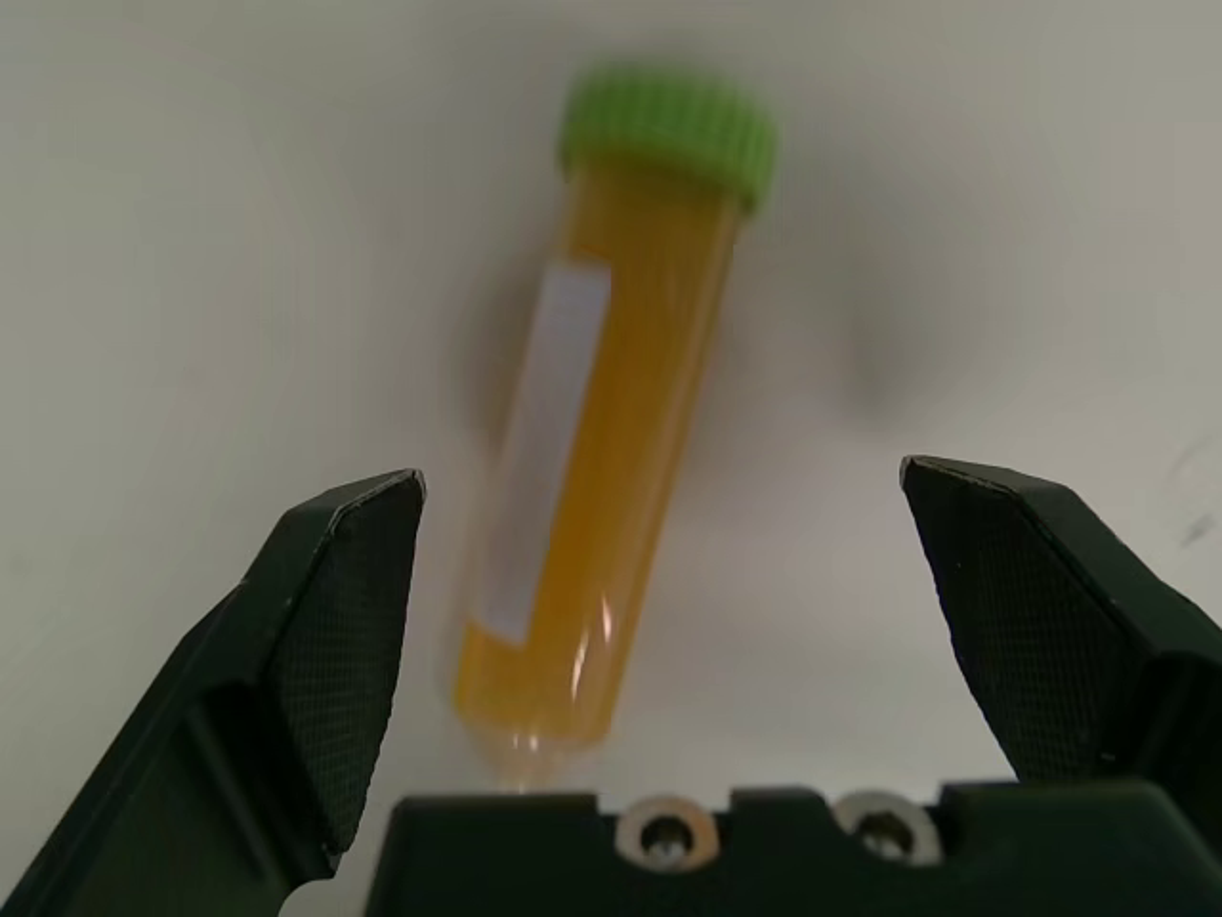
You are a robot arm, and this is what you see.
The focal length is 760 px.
Does the tube measure less than 6.2 centimeters from side to side?
Options: No | Yes
Yes
I'm curious how long the tube is.
Options: 10.9 centimeters | 5.4 centimeters | 2.7 centimeters
10.9 centimeters
Depth estimate for the tube, please.
Options: 11.6 centimeters | 20.5 centimeters
11.6 centimeters
